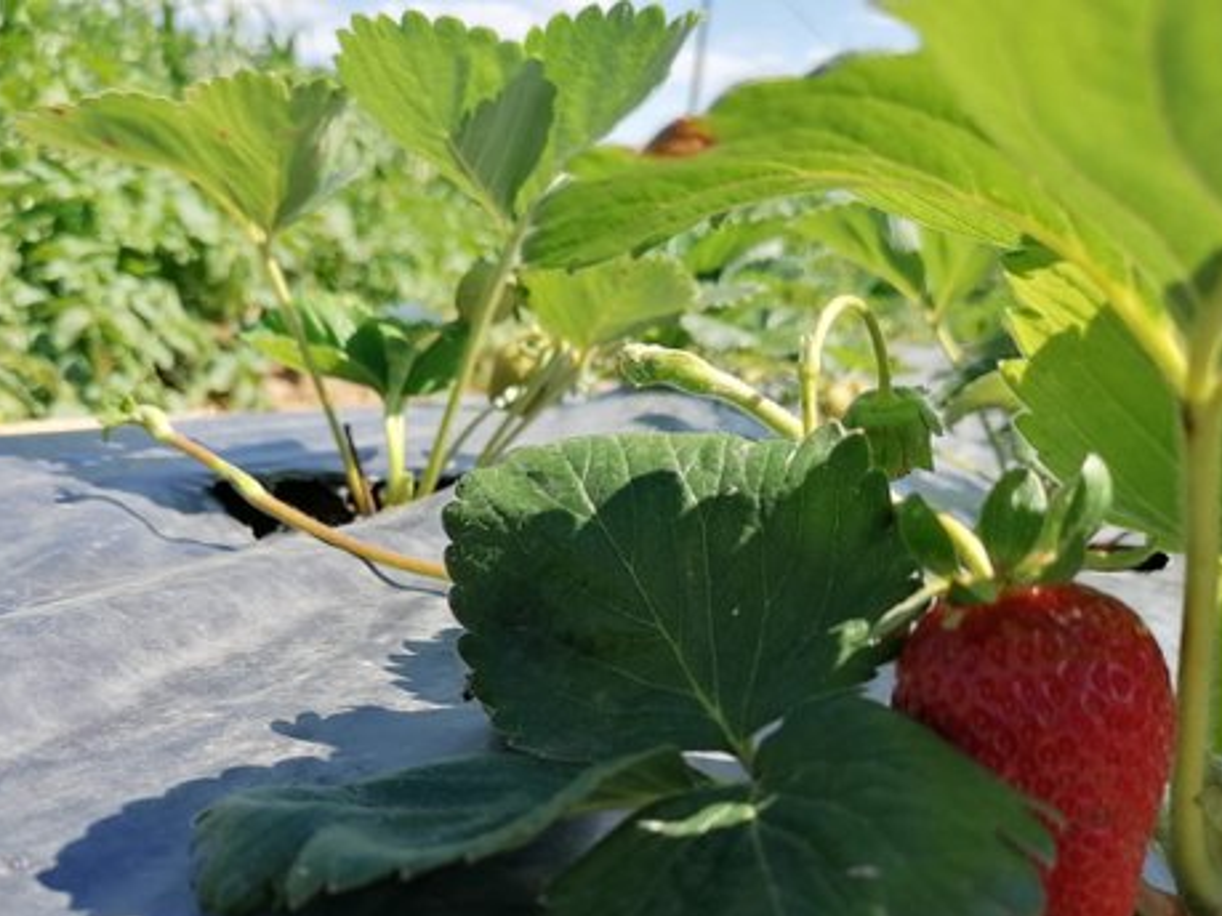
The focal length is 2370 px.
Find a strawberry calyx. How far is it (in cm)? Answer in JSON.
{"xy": [1010, 533], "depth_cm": 27.8}
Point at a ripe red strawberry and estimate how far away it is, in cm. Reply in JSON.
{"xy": [1058, 730], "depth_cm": 27.2}
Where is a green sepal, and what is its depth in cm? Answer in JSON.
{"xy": [1076, 517], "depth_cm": 27.6}
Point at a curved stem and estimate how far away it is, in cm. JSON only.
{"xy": [1196, 672], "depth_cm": 28.4}
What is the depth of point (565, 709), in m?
0.31
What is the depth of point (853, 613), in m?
0.29
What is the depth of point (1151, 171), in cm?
23.0
